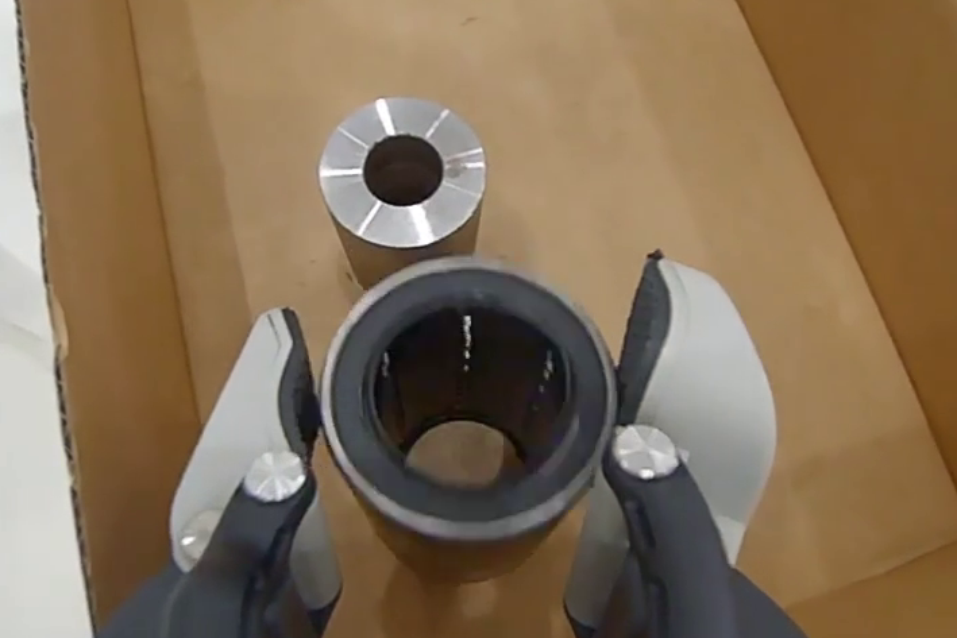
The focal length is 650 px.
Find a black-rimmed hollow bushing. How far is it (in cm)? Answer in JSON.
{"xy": [466, 517], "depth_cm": 9.8}
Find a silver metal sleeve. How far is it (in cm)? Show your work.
Position in the image: (402, 240)
Endpoints: (327, 207), (483, 156)
Size in the image = √((483 − 327)² + (207 − 156)²) = 164 px
Actual size ≈ 3.6 cm
Depth = focal length × actual size ÷ size in the image = 650 × 3.6 ÷ 164 = 14.3 cm
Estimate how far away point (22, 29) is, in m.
0.14
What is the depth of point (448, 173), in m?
0.14
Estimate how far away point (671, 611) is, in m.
0.07
